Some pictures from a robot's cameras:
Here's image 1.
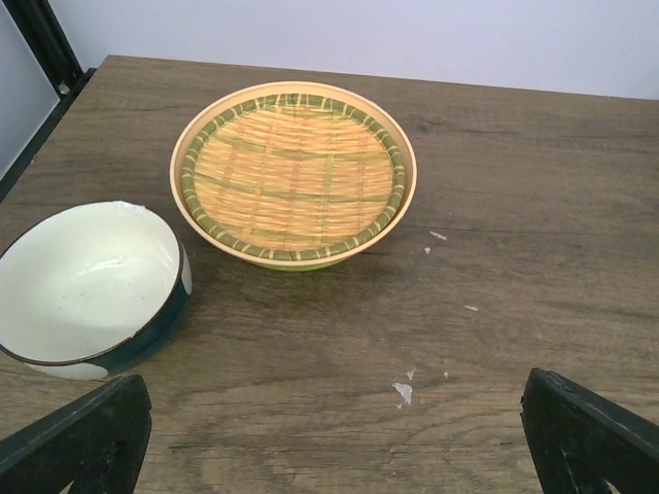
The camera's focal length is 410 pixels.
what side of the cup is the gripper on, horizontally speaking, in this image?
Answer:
right
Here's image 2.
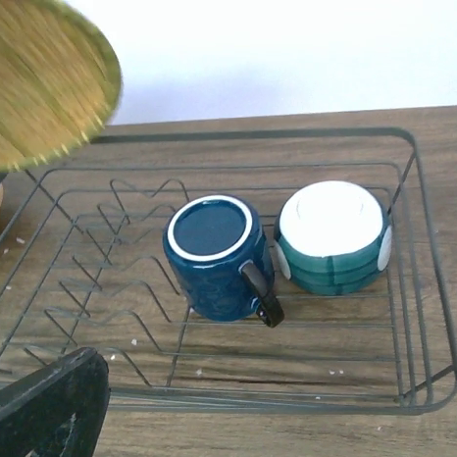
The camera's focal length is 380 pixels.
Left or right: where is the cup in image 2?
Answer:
right
